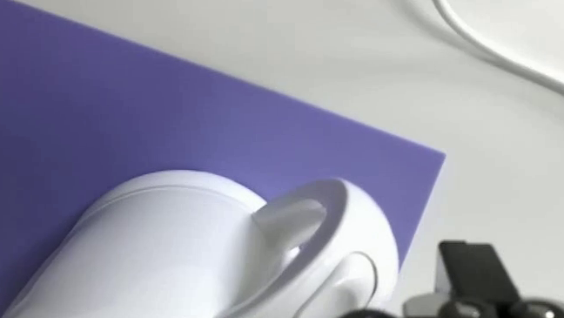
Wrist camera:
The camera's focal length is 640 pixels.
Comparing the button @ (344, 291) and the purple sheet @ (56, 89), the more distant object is the purple sheet.
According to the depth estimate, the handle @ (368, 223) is 223 mm from the camera.
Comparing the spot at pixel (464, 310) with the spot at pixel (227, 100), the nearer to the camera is the spot at pixel (464, 310).
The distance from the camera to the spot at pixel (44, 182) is 361 mm.
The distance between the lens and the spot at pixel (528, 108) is 358 mm.
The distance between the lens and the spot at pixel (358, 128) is 358 mm.
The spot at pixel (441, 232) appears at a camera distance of 372 mm.
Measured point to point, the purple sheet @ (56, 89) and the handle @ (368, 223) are 203 mm apart.
